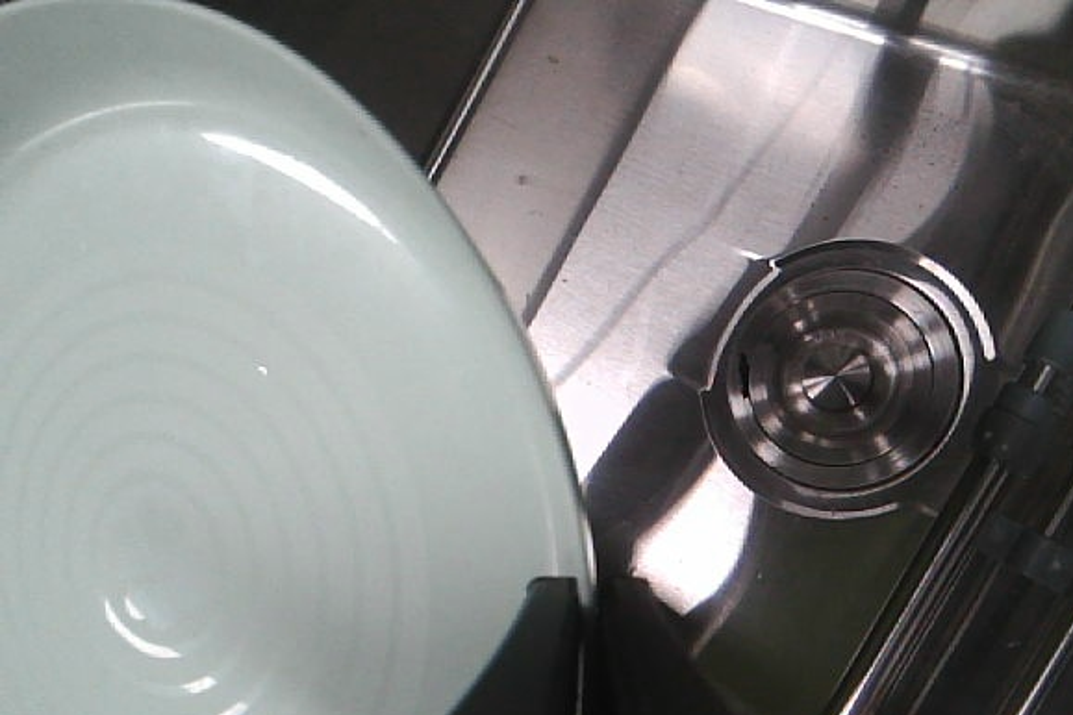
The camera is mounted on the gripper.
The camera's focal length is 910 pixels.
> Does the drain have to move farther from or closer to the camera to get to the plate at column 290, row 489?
closer
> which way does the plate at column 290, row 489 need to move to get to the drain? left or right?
right
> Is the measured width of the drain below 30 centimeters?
yes
